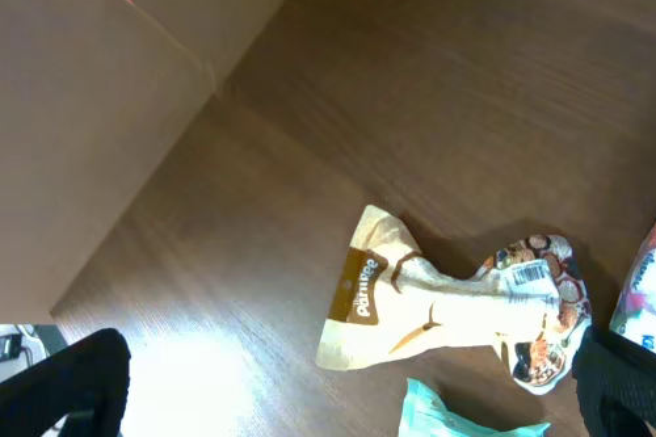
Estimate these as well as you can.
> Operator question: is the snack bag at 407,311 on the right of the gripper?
yes
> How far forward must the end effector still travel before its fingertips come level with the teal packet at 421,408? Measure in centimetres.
16.3 centimetres
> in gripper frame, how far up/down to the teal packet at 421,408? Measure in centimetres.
down: 22.8 centimetres
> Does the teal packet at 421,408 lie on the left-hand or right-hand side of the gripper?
right
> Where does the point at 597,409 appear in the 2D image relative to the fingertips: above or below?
below
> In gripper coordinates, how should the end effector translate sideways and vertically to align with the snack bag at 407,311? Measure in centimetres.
right: 3.3 centimetres, down: 16.9 centimetres
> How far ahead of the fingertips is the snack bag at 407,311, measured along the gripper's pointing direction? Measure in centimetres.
21.1 centimetres
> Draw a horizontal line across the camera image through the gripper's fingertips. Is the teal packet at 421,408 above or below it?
below
